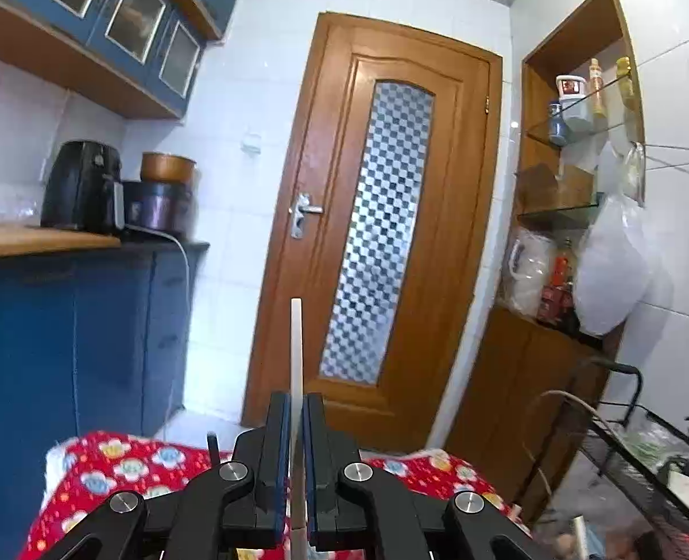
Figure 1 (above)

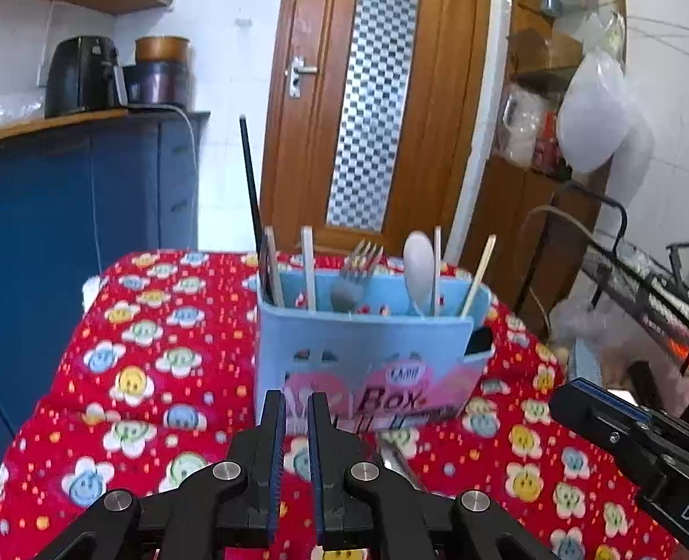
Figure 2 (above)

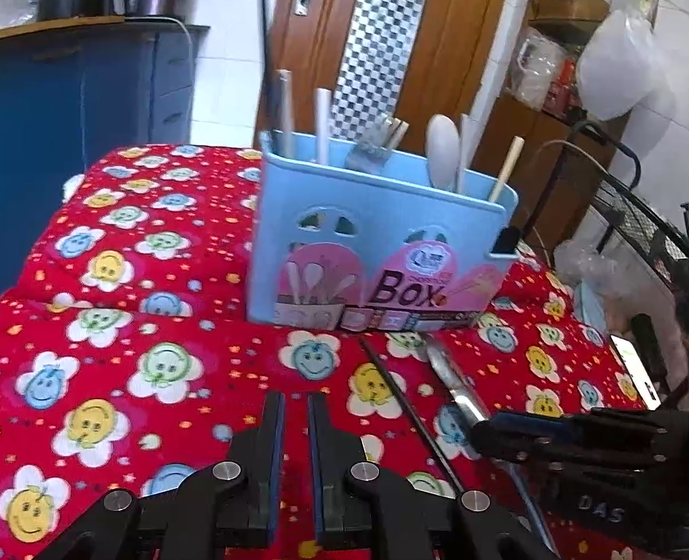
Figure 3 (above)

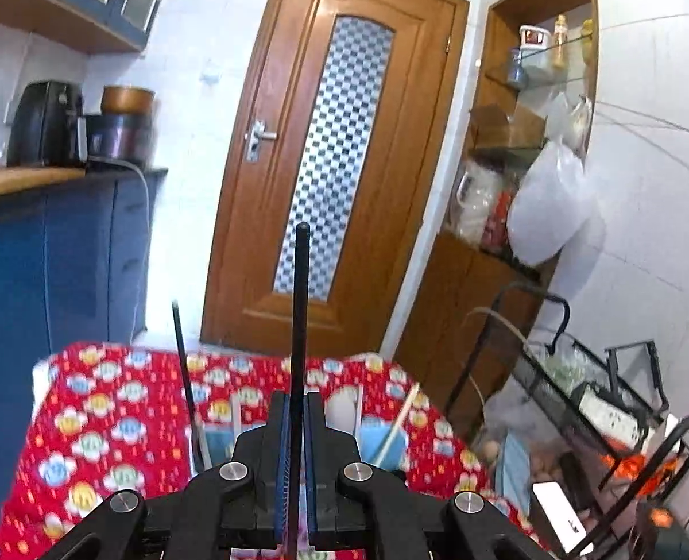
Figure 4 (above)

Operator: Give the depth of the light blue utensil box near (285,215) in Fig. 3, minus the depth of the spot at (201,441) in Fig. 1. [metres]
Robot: -1.09
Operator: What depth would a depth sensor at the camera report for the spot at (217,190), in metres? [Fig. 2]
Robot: 1.48
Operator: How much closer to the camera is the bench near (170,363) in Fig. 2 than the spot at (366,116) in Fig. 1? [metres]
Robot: 1.07
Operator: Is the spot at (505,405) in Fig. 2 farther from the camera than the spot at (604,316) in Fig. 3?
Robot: no
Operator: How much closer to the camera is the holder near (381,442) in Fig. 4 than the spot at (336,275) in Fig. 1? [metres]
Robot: 1.09
